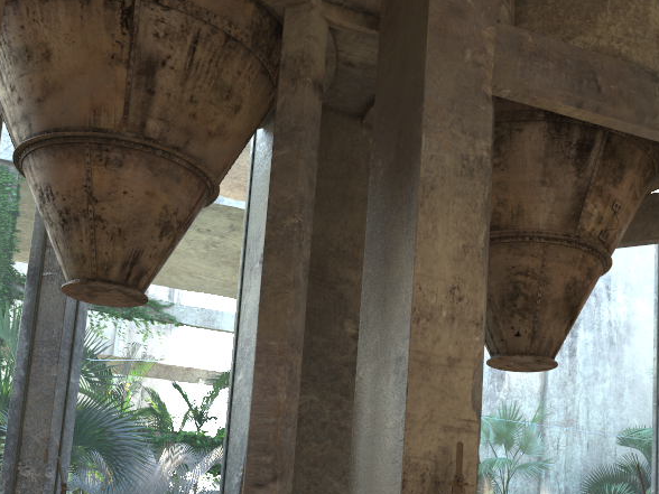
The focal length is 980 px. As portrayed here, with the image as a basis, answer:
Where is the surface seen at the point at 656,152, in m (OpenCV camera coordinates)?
(3.70, -1.06, 11.27)

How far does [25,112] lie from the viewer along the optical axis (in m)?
9.60

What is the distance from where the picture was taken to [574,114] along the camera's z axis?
989 centimetres

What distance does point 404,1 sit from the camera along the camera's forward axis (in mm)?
8970

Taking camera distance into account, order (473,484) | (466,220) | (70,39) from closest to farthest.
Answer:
(473,484) → (466,220) → (70,39)

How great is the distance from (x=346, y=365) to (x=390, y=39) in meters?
3.70

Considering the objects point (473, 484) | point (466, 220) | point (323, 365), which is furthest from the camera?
point (323, 365)

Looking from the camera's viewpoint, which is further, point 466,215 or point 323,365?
point 323,365

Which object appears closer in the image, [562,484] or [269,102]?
[269,102]

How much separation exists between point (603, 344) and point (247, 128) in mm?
51166

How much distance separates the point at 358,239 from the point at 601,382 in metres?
46.8

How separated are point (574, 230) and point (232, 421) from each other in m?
4.41

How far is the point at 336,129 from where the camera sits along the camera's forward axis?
38.8 feet

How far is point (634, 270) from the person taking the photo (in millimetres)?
60519

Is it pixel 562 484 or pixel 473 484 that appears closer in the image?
pixel 473 484

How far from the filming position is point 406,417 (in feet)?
23.8

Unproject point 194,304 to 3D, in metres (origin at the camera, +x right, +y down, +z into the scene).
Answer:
(-3.51, 1.51, 26.00)

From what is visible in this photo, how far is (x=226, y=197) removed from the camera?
176 feet

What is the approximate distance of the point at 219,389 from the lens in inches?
1853

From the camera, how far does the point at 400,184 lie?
27.0 feet

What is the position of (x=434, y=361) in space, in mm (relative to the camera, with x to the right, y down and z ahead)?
(799, 866, 7467)

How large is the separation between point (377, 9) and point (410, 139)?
219 centimetres

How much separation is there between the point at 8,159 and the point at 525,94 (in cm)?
4065
